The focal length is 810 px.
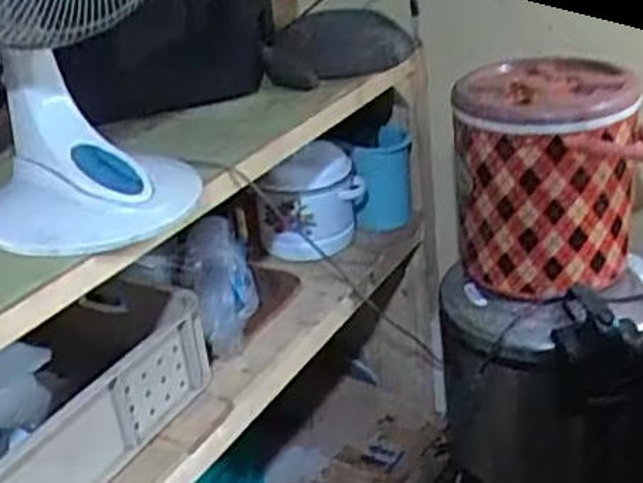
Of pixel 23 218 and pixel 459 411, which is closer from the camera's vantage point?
pixel 23 218

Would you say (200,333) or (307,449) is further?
(307,449)

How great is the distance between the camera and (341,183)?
147.8 centimetres

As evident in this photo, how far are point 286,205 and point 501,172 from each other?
399 millimetres

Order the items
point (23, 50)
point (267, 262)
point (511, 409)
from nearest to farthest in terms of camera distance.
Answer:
point (23, 50)
point (511, 409)
point (267, 262)

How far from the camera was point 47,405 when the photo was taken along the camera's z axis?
118.6cm

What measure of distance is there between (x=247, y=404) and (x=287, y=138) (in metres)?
0.391

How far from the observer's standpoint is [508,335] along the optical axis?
1220mm

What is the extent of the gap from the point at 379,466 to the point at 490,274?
60.1 cm

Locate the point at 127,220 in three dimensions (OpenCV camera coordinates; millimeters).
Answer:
(-212, -22, 874)

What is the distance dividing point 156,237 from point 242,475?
0.840 m

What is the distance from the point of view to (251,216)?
1.397 metres

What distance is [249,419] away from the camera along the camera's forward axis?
1.170 meters

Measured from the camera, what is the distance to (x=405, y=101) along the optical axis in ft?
4.970

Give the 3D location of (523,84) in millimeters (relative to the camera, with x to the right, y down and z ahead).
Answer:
(323, -252, 1303)

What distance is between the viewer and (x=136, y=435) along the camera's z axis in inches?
41.20

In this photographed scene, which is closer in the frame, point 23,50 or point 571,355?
point 23,50

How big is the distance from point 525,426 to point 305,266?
1.518ft

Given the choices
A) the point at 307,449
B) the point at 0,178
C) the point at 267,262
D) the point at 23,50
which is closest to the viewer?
the point at 23,50

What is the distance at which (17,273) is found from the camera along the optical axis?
2.688 feet

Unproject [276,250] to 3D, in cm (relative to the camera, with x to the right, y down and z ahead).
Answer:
(-8.1, 1.6, 143.9)

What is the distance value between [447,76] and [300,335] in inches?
24.60

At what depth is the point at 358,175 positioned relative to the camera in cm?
150.8
